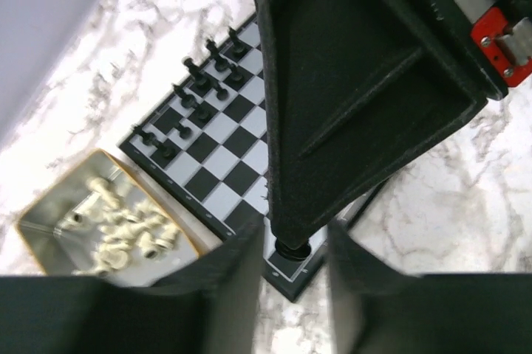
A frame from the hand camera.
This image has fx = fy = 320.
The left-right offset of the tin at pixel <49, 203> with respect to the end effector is 11.0 inches left.
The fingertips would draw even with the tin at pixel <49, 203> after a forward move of 5.0 inches.
